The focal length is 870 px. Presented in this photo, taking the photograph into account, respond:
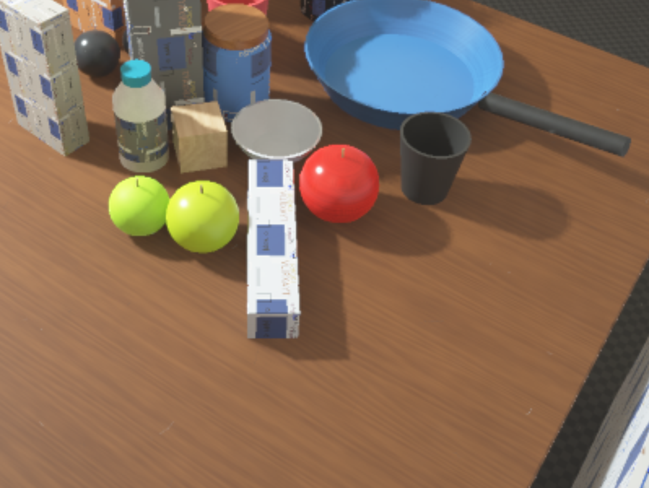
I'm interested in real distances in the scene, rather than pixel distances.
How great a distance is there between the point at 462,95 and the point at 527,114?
114 millimetres

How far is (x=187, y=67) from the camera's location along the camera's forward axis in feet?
3.039

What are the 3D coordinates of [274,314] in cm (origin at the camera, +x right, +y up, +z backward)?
(-4.5, -6.2, -77.7)

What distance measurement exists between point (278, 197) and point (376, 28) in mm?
367

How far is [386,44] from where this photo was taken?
1.117 m

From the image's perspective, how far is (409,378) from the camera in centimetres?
78.6

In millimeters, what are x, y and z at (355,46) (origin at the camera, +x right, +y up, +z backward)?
(40, 255, -1110)

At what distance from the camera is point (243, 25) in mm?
930

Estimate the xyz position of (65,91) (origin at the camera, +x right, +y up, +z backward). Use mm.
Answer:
(-269, 158, -891)

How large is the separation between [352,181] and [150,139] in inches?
8.69

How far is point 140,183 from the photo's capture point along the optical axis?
0.847 metres

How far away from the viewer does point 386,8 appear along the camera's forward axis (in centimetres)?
112.3

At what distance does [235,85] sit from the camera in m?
0.952

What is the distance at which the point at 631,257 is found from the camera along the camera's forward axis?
0.901m

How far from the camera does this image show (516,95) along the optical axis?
1.070m
